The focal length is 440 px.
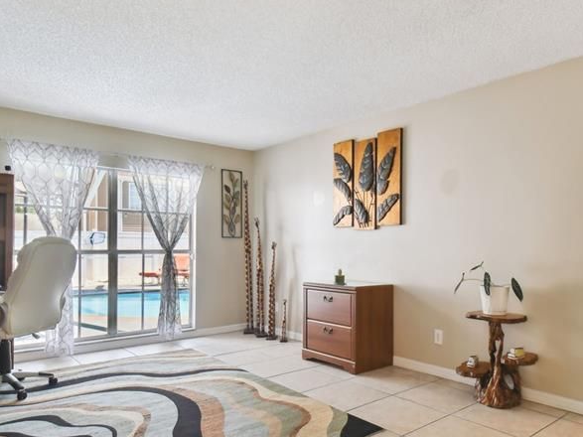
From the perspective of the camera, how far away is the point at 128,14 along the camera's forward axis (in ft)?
8.61

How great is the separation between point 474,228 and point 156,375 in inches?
114

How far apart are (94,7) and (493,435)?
3.28 m

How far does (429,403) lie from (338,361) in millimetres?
1092

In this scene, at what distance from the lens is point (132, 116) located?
4.62 metres

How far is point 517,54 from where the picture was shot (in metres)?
2.88

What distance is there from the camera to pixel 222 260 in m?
5.73

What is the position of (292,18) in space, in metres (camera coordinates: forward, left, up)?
(2.58, -0.02, 1.11)

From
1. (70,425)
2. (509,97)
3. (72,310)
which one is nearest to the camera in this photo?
(70,425)

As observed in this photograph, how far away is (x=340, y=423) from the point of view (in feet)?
8.63

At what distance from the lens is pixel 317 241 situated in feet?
16.5

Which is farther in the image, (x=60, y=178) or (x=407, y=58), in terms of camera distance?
(x=60, y=178)

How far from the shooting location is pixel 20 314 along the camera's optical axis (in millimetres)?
3358

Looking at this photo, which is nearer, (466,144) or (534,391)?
(534,391)

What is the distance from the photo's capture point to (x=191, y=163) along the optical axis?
5511 millimetres

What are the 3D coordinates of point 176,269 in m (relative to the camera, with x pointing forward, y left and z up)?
(5.30, 1.33, -0.62)

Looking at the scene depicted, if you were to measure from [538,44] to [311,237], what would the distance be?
302 centimetres

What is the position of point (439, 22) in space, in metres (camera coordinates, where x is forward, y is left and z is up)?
(2.54, -0.86, 1.11)

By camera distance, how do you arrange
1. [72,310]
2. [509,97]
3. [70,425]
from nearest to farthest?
1. [70,425]
2. [509,97]
3. [72,310]

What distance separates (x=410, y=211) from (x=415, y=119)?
32.5 inches

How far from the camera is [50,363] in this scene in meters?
4.29

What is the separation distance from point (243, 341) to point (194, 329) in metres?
0.69

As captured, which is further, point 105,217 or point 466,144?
point 105,217
